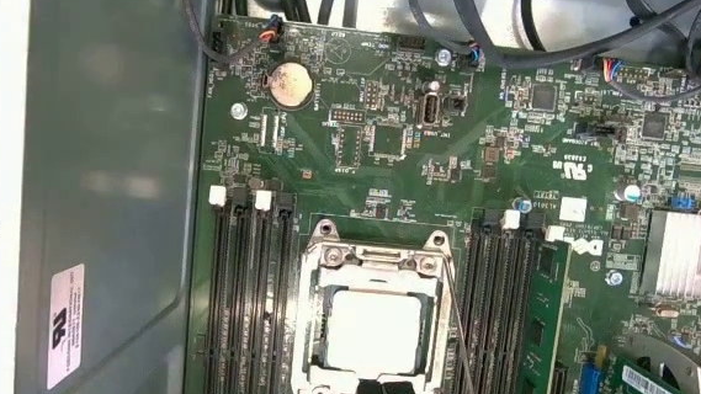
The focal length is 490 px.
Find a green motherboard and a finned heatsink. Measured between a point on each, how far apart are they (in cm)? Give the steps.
Green motherboard: at (382, 136), depth ≈ 24.0 cm
Finned heatsink: at (694, 249), depth ≈ 24.3 cm
Gap across the image ≈ 16.7 cm
Depth gap = 24.3 − 24.0 = 0.3 cm
Total distance = √(gap across the image² + depth gap²) = √(16.7² + 0.3²) = 16.7 cm
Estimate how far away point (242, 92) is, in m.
0.235
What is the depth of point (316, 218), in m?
0.242
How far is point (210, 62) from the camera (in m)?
0.233
